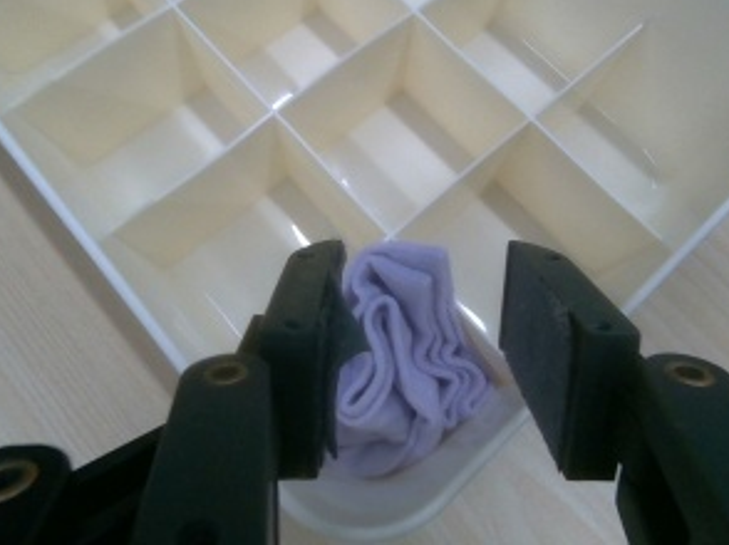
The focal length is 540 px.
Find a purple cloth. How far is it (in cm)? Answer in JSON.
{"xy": [412, 385], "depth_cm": 14.9}
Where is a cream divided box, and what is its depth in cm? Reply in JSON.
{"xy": [343, 95], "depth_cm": 20.1}
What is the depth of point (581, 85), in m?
0.209
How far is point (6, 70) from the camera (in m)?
0.227
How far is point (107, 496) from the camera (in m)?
0.061
